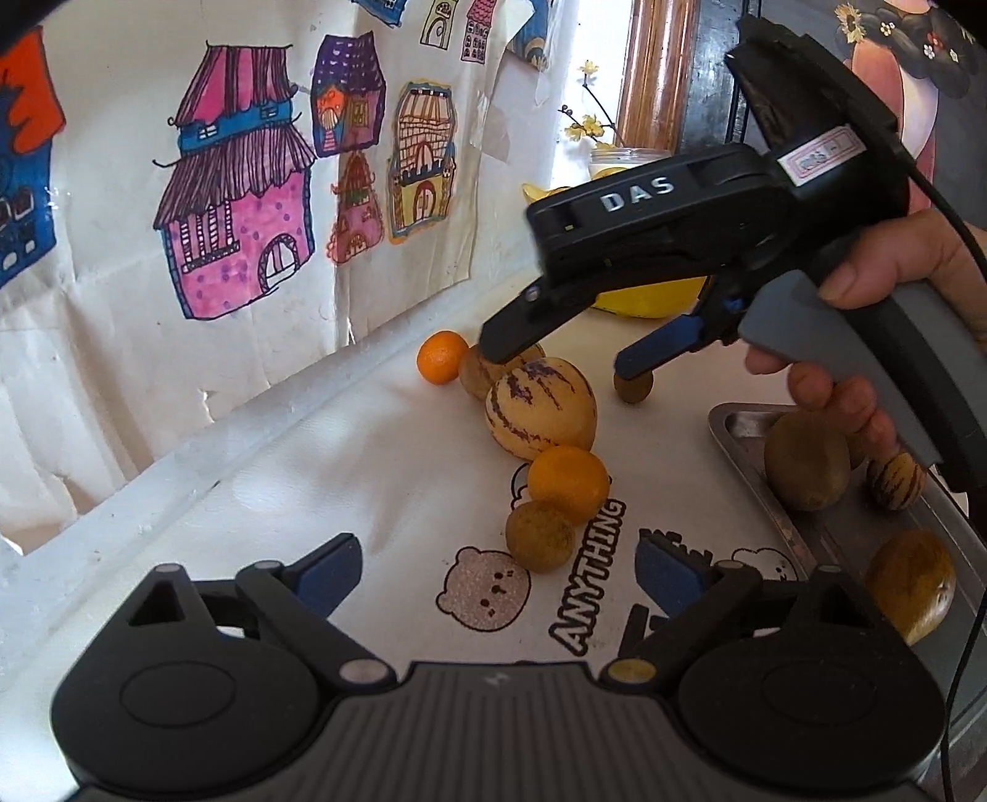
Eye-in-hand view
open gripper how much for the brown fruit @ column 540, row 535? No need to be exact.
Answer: 1 inch
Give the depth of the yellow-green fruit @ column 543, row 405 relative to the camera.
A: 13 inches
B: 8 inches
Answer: B
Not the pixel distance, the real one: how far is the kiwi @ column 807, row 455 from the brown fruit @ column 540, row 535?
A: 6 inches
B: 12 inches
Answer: A
